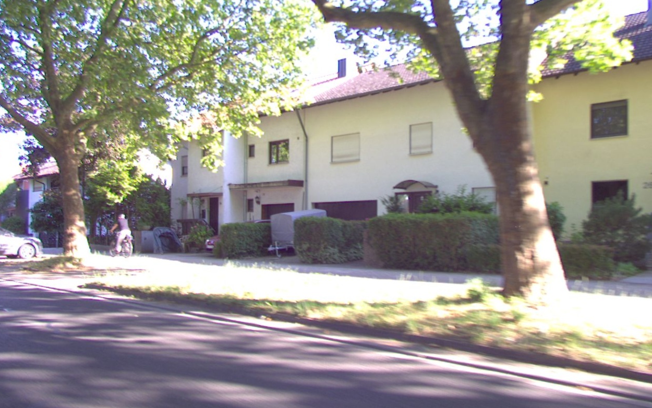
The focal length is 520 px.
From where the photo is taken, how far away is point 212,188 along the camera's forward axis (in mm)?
28232

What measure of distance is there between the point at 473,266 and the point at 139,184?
63.7 ft

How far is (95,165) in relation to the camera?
104 ft

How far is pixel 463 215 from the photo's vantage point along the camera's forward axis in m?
15.0

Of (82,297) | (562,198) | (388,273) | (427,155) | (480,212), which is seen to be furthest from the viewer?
(427,155)

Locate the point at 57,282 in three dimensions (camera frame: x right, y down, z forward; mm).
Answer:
(-7140, 2014, 13794)

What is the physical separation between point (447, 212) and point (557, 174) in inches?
183

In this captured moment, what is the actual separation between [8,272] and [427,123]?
53.4ft

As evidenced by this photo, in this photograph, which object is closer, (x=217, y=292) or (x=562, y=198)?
(x=217, y=292)

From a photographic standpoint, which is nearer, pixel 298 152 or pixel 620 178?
pixel 620 178

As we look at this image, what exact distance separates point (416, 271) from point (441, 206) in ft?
12.2

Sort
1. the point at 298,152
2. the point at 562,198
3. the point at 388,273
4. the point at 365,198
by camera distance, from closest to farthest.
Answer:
the point at 388,273 < the point at 562,198 < the point at 365,198 < the point at 298,152

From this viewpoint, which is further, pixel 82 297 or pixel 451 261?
pixel 451 261

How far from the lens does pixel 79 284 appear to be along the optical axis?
1317 cm

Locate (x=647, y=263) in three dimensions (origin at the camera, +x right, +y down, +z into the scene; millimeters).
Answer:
(10696, 1921, 17232)

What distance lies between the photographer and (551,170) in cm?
1947

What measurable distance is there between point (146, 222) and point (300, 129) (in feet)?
31.1

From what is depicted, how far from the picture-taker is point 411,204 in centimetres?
2194

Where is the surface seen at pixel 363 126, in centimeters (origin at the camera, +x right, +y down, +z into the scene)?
(168, -342, 2373)

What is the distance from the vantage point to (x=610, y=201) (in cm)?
1484

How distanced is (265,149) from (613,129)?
16444mm

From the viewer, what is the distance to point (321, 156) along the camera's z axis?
2533 cm

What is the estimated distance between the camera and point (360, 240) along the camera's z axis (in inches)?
797
